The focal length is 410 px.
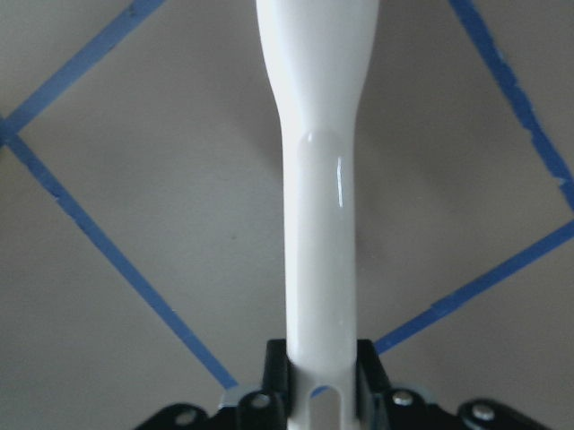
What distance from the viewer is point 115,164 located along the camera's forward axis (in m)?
0.227

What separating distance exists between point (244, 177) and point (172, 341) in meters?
0.116

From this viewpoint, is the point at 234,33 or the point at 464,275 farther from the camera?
the point at 464,275

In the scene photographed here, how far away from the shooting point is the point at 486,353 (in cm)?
25.7

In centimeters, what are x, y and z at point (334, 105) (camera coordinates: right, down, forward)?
(1.4, -3.6, 13.8)

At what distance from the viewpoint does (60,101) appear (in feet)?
0.717

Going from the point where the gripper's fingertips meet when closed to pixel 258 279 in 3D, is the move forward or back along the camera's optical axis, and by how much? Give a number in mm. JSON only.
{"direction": "forward", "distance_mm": 88}

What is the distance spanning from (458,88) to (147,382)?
0.260 m

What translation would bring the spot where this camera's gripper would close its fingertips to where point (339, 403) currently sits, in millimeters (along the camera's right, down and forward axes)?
(5, 5, -19)

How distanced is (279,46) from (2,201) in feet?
0.632

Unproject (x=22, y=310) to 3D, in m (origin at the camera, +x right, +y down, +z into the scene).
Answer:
(-0.168, 0.062, 0.258)

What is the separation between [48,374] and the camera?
10.67 inches

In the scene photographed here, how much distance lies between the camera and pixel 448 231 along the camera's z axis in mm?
237

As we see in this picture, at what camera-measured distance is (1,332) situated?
26.4 centimetres

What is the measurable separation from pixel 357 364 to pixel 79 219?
0.591ft

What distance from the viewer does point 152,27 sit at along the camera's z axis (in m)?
0.210

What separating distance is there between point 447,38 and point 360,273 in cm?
13.5

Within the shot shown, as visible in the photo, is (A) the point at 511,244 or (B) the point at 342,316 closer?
(B) the point at 342,316

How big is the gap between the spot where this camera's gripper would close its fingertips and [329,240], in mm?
55

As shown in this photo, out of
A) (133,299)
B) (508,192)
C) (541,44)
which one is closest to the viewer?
(541,44)

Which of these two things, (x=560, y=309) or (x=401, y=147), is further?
(x=560, y=309)

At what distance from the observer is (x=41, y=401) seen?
27.7 cm

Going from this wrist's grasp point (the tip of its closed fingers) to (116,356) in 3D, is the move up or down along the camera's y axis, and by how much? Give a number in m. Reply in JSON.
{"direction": "down", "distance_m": 0.033}

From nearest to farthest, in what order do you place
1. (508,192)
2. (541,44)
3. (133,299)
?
(541,44), (508,192), (133,299)

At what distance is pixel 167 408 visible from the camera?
105 mm

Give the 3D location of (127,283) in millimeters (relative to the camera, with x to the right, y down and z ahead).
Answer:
(-100, 43, 251)

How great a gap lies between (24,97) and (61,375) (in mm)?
177
